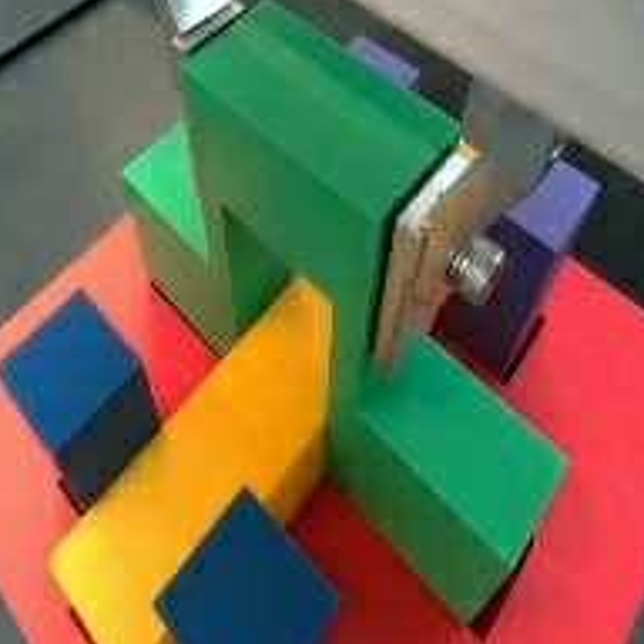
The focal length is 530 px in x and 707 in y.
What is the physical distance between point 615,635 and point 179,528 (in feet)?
0.448

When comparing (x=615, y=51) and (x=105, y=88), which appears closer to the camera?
(x=615, y=51)

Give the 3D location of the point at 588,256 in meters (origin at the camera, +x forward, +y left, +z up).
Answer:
(0.303, -0.147, 0.027)

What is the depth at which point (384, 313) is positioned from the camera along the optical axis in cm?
12.4

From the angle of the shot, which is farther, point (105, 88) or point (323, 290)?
point (105, 88)

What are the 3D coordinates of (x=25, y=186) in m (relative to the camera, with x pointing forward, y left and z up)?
(0.320, 0.189, 0.065)

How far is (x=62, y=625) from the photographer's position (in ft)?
0.511

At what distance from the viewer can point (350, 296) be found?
0.124 m

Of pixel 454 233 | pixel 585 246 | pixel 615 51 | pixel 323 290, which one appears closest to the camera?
pixel 615 51

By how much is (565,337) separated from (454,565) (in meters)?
0.103

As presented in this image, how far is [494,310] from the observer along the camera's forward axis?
19.2 centimetres

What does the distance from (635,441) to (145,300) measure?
0.636 feet

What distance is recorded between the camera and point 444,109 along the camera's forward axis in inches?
14.38

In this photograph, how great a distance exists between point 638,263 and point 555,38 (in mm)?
258

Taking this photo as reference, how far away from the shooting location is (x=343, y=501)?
0.595ft

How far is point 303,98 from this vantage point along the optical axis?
0.123m

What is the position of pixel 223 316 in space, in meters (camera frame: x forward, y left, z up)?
(0.185, 0.035, 0.001)

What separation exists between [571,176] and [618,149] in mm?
119

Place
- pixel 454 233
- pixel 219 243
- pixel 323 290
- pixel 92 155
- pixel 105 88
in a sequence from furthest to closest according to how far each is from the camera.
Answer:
pixel 105 88, pixel 92 155, pixel 219 243, pixel 323 290, pixel 454 233

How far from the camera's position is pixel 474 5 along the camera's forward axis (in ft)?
0.244

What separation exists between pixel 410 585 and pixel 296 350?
68mm

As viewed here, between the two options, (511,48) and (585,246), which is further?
(585,246)

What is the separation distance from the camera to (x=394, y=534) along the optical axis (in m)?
0.168
